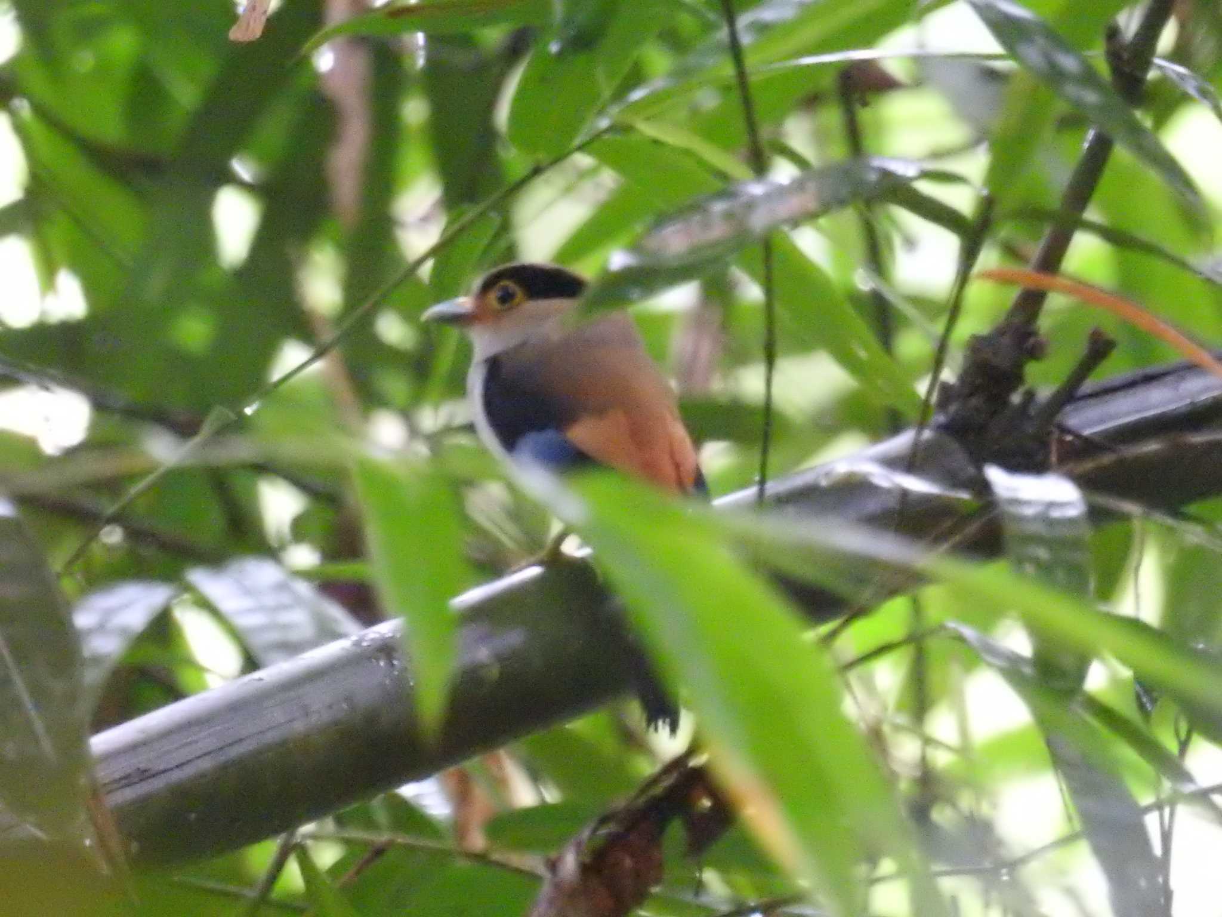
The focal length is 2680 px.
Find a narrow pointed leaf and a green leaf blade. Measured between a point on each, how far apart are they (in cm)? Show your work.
Narrow pointed leaf: pixel (788, 259), depth ~ 94.4 cm
Green leaf blade: pixel (416, 566), depth ~ 69.4 cm
Gap in the image plane ~ 15.0 cm
Depth gap = 94.4 - 69.4 = 25.0 cm
Total distance = sqrt(gap in the image plane**2 + depth gap**2) = sqrt(15.0**2 + 25.0**2) = 29.2 cm
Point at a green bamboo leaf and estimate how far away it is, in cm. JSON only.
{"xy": [740, 224], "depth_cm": 77.4}
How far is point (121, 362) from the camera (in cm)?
130.6
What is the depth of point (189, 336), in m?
1.357
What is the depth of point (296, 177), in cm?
139.7
